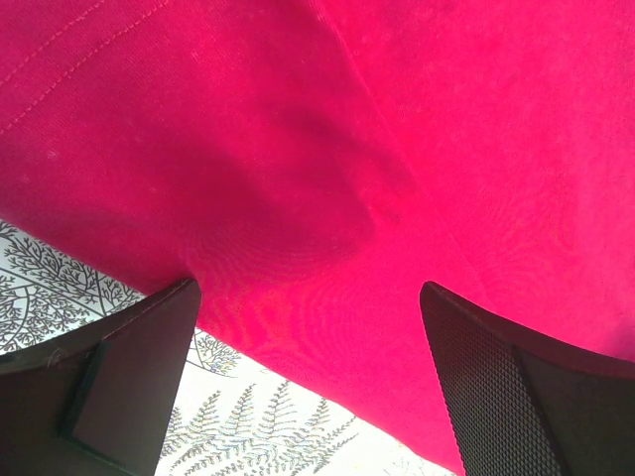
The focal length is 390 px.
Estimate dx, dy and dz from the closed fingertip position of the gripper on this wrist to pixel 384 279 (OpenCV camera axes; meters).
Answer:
(0.037, 0.000, 0.038)

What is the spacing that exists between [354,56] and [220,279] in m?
0.094

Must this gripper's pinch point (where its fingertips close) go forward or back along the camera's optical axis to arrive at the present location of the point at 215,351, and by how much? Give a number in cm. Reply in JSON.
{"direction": "forward", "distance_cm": 2.7}

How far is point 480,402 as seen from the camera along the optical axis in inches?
3.78

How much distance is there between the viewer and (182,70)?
10.8 cm

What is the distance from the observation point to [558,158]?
18.2 cm

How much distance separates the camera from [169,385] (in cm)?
12.1

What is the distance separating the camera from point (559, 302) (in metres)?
0.261

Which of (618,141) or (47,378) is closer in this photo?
(47,378)

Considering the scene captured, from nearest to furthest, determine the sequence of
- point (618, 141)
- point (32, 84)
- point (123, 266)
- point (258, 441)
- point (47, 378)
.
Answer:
point (47, 378)
point (32, 84)
point (123, 266)
point (618, 141)
point (258, 441)

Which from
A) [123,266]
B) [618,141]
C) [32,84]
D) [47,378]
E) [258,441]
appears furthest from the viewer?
[258,441]

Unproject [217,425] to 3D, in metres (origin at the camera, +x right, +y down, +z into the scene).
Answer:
(-0.049, 0.099, 0.207)

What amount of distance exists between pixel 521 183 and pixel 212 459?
0.733ft

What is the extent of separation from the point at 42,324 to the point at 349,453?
22.4 cm

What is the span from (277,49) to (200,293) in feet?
0.304

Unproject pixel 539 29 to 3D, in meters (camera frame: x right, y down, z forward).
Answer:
(0.084, -0.078, 0.141)

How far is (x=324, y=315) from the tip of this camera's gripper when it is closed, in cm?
4.2

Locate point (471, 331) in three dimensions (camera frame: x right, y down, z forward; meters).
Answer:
(0.042, 0.024, 0.101)

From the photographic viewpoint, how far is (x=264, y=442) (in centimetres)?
23.3

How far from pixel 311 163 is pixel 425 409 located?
208 millimetres

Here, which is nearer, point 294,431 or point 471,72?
point 471,72

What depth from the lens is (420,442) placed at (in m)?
0.299

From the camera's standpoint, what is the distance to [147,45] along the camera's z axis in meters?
0.102

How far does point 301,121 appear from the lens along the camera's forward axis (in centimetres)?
12.9

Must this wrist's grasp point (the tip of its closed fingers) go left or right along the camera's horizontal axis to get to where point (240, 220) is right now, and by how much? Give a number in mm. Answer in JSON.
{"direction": "left", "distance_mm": 24}

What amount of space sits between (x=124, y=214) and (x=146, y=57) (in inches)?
1.92

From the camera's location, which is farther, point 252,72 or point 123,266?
point 123,266
